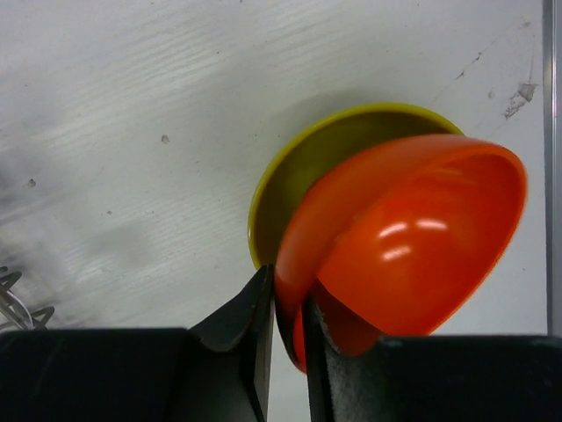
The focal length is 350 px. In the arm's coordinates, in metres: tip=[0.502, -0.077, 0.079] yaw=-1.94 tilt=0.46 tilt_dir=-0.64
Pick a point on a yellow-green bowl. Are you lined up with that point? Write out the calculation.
Yellow-green bowl: pixel (354, 129)
Going straight down, the gripper lands at: (274, 213)
Offset right in the picture ≈ 0.044 m
Offset up in the picture ≈ 0.043 m
Picture right, in the arm's axes = (cos(yaw), sin(yaw)) = (cos(-1.94), sin(-1.94)) = (-0.361, -0.933)
Picture up, in the arm's axes = (-sin(yaw), cos(yaw)) = (0.933, -0.361)
Move = offset right × picture right + offset up × picture up = 0.044 × (-0.361, -0.933) + 0.043 × (0.933, -0.361) = (0.024, -0.057) m
Goal = tip + move = (0.502, -0.077) + (0.024, -0.057) = (0.526, -0.134) m
Distance to move = √(0.024² + (-0.057)²) = 0.062 m
Lined up (within 0.02 m)? 0.062 ≥ 0.02, so no
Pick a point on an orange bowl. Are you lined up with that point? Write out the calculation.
Orange bowl: pixel (405, 228)
Going straight down, the gripper lands at: (274, 213)
Offset right in the picture ≈ 0.058 m
Offset up in the picture ≈ 0.006 m (measured parallel to the ground, though from here the point appears below the landing spot)
Picture right, in the arm's axes = (cos(yaw), sin(yaw)) = (cos(-1.94), sin(-1.94)) = (-0.361, -0.933)
Picture up, in the arm's axes = (-sin(yaw), cos(yaw)) = (0.933, -0.361)
Move = offset right × picture right + offset up × picture up = 0.058 × (-0.361, -0.933) + 0.006 × (0.933, -0.361) = (-0.015, -0.056) m
Goal = tip + move = (0.502, -0.077) + (-0.015, -0.056) = (0.487, -0.133) m
Distance to move = √((-0.015)² + (-0.056)²) = 0.058 m
Lined up (within 0.02 m)? 0.058 ≥ 0.02, so no
